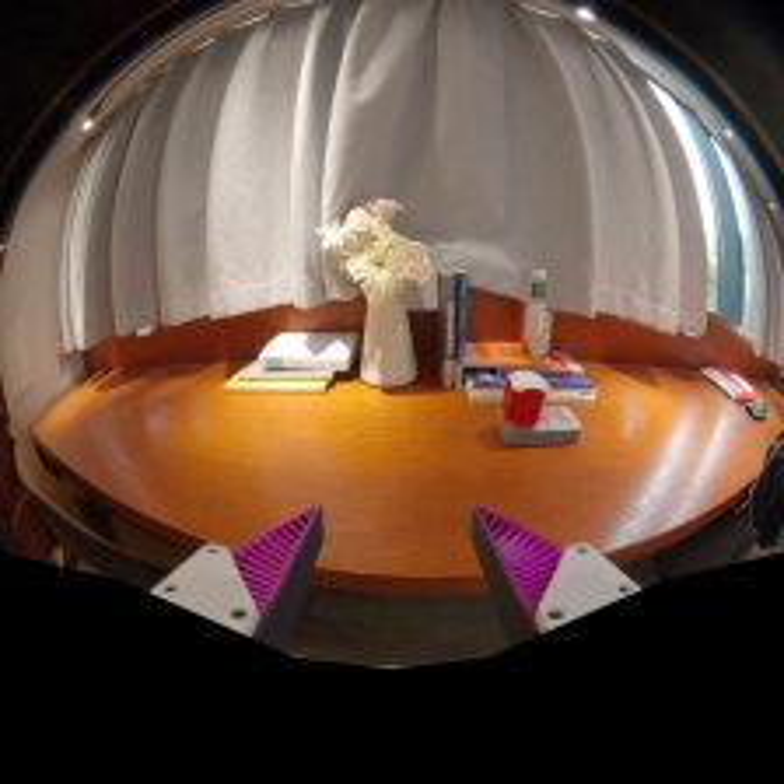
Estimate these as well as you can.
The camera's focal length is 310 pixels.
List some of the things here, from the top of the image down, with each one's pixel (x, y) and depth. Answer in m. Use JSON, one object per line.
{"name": "white flower", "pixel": [330, 232], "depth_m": 0.526}
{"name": "white flower", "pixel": [407, 260], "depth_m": 0.508}
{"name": "book", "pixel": [446, 278], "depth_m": 0.544}
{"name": "clear bottle", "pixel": [537, 316], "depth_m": 0.577}
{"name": "white vase", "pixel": [386, 348], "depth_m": 0.631}
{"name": "book", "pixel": [327, 351], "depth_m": 0.691}
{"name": "book", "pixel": [257, 369], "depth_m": 0.721}
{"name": "book", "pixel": [236, 383], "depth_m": 0.684}
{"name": "book", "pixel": [481, 383], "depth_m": 0.603}
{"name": "red and white cup", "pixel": [523, 404], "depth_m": 0.413}
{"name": "gray box", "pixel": [558, 425], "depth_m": 0.437}

